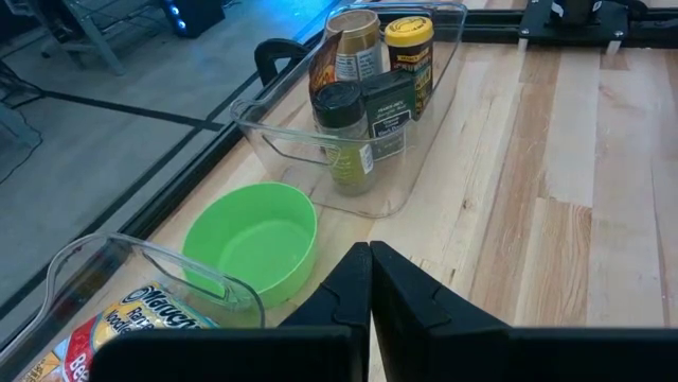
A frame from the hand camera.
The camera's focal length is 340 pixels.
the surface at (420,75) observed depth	36.8 cm.
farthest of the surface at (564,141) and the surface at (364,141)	The surface at (564,141).
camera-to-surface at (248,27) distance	327.4 cm.
